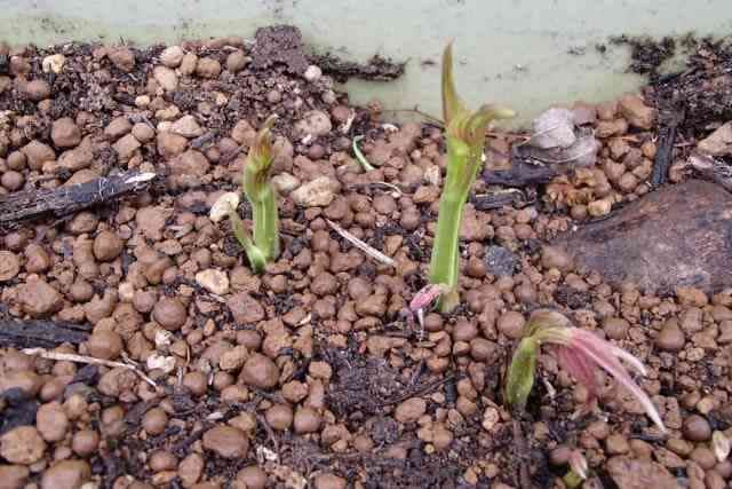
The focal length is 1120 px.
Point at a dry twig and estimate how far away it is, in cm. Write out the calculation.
Pixel: (87, 360)
Endpoints: (25, 348), (157, 385)
Apparent size = √((157 − 25)² + (385 − 348)²) = 137 px
Physical size ≈ 4.7 cm
Distance = focal length × physical size / apparent size = 1120 × 4.7 / 137 = 38.4 cm
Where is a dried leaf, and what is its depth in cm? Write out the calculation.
Pixel: (554, 129)
Endpoints: (531, 142), (573, 118)
Apparent size = √((573 − 531)² + (142 − 118)²) = 48 px
Physical size ≈ 2.0 cm
Distance = focal length × physical size / apparent size = 1120 × 2.0 / 48 = 46.7 cm
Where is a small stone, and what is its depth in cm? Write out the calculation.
Pixel: (316, 192)
Endpoints: (293, 199), (340, 186)
Apparent size = √((340 − 293)² + (199 − 186)²) = 49 px
Physical size ≈ 1.9 cm
Distance = focal length × physical size / apparent size = 1120 × 1.9 / 49 = 43.4 cm
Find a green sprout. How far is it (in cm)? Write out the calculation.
Pixel: (458, 179)
Endpoints: (444, 312), (451, 44)
Apparent size = √((451 − 444)² + (312 − 44)²) = 268 px
Physical size ≈ 8.4 cm
Distance = focal length × physical size / apparent size = 1120 × 8.4 / 268 = 35.1 cm
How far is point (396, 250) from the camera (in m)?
0.426
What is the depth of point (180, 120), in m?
0.448
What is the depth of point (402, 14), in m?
0.451
